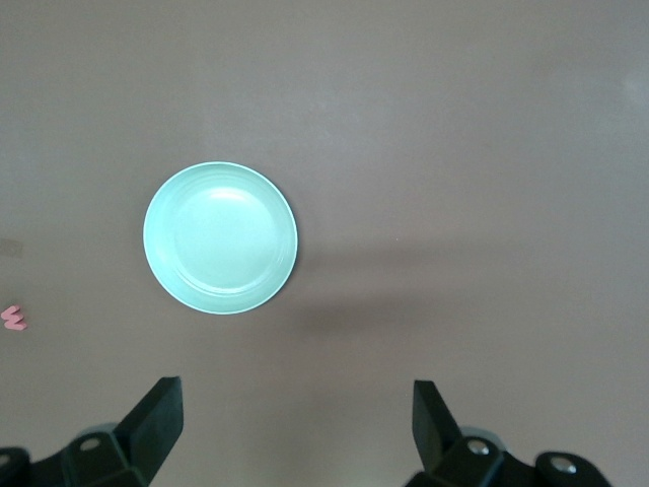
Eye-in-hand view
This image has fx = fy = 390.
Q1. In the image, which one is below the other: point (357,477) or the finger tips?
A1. point (357,477)

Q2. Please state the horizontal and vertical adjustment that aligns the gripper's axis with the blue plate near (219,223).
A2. 12.8 cm left, then 4.6 cm up

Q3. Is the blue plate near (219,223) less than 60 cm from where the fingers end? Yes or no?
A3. yes

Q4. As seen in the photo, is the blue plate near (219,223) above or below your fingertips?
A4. above

